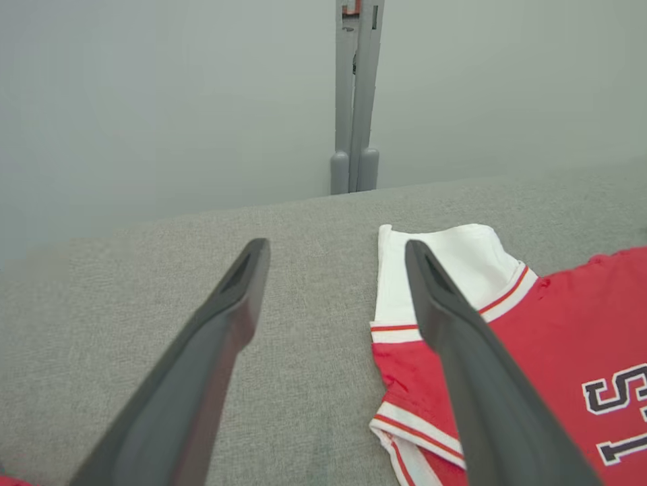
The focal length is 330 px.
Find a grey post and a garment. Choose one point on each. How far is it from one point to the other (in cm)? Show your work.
Grey post: pixel (355, 101), depth ≈ 62.5 cm
Garment: pixel (604, 324), depth ≈ 26.6 cm
Difference in the image plane ≈ 37.1 cm
Depth difference = 62.5 - 26.6 = 35.9 cm
Total distance = √(difference in the image plane² + depth difference²) = √(37.1² + 35.9²) = 51.6 cm
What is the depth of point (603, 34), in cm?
63.3
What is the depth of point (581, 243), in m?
0.335
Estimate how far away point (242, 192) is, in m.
0.712
